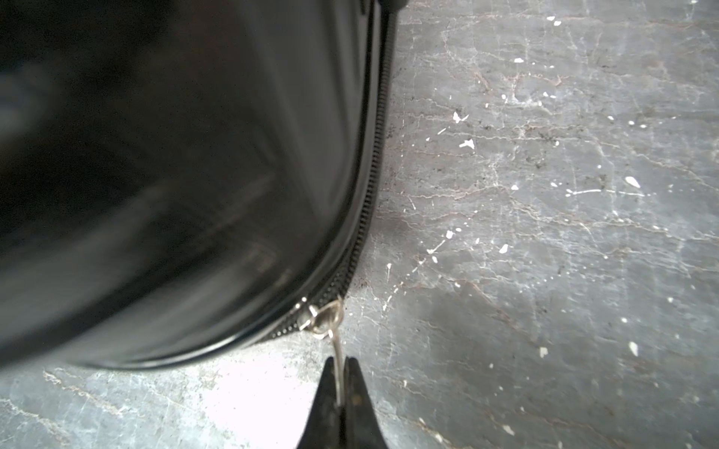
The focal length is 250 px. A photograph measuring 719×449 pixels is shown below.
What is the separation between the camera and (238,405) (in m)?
0.165

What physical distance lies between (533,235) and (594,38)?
0.179 meters

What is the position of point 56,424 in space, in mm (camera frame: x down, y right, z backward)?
(131, -203, -176)

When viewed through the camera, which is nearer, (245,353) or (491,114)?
(245,353)

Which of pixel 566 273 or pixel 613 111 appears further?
pixel 613 111

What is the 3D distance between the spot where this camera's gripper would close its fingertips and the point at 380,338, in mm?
78

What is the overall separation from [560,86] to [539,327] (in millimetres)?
179

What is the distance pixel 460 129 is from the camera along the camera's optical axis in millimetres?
203

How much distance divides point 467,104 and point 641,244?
0.484 ft

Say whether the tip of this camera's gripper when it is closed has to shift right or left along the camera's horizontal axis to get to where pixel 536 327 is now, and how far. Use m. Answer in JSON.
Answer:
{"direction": "right", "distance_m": 0.120}

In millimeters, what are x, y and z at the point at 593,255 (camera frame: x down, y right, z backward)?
(19, 164, -167)

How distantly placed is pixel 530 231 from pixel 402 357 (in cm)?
12.0

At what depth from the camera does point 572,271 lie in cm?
16.6

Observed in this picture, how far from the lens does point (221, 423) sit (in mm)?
164

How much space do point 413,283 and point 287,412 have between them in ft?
0.370

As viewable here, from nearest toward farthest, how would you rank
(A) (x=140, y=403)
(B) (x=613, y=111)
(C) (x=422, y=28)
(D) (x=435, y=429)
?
1. (D) (x=435, y=429)
2. (A) (x=140, y=403)
3. (B) (x=613, y=111)
4. (C) (x=422, y=28)

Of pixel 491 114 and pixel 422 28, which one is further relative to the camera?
pixel 422 28

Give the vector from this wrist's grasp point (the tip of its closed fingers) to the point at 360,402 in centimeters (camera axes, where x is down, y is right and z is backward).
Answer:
(-0.5, 0.3, 2.6)

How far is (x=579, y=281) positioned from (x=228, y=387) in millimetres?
241

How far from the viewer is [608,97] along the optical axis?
19.7 centimetres

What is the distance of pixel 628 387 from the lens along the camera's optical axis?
0.478ft

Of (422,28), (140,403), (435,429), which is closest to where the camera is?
(435,429)

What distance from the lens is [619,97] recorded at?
0.196m

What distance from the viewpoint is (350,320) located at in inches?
6.77

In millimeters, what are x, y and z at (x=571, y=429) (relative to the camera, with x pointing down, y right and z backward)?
(109, 128, -143)

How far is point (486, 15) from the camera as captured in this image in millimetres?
233

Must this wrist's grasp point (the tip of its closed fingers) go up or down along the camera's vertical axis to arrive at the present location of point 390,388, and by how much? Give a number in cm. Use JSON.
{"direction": "down", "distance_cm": 4.6}
